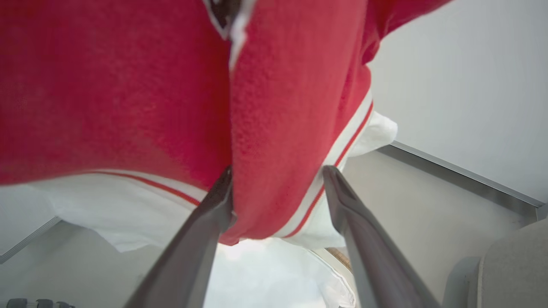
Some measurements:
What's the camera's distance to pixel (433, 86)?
46.1 cm.
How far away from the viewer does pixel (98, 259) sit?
44.9 cm.
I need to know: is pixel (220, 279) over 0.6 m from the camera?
No.
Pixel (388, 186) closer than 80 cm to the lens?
Yes.
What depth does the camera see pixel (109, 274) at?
42.9 cm.
